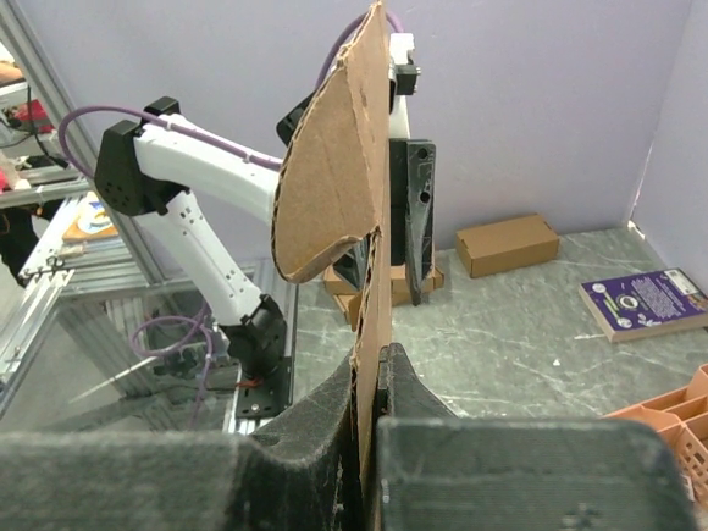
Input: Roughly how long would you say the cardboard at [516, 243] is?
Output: 7.6 in
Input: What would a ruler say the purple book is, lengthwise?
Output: 7.9 in
